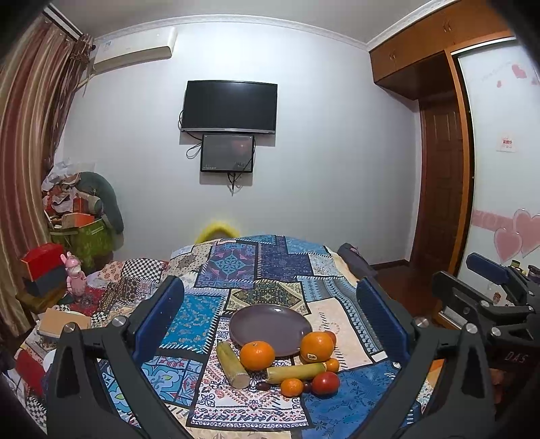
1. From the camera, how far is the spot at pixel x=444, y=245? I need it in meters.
1.539 m.
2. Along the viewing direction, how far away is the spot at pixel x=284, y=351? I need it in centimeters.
36.0 cm.
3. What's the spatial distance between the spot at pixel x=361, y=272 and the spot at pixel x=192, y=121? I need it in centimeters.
183.8 cm.
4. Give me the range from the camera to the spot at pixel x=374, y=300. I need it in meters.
0.093 m.
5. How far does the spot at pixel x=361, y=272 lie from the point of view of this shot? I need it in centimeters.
162.8 cm.
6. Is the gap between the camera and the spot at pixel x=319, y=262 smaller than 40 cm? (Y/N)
N.
